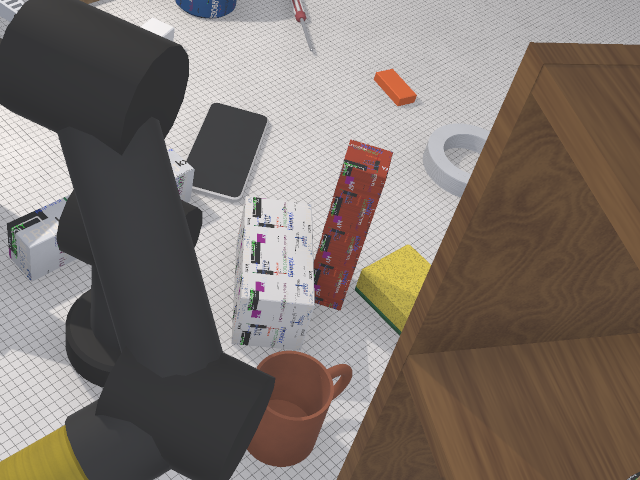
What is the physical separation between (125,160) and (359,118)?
64.7cm

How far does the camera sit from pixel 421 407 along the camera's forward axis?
564 mm

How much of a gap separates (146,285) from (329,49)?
76.6 centimetres

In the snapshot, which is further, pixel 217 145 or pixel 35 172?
pixel 217 145

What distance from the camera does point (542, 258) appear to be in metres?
0.533

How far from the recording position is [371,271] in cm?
92.1

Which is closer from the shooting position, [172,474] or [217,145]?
[172,474]

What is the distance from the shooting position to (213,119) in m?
1.072

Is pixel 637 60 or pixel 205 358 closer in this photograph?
pixel 637 60

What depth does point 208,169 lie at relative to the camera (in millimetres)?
1012

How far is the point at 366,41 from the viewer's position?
49.81 inches

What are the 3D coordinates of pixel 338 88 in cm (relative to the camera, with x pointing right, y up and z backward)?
(2.4, 20.0, -117.7)

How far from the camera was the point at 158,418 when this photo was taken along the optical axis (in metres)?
0.538

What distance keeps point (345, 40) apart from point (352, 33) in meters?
0.023

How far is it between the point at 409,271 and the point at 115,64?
0.491 metres

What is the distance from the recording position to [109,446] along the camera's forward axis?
0.540m

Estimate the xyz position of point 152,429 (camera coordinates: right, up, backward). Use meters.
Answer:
(-0.101, -0.115, -0.539)
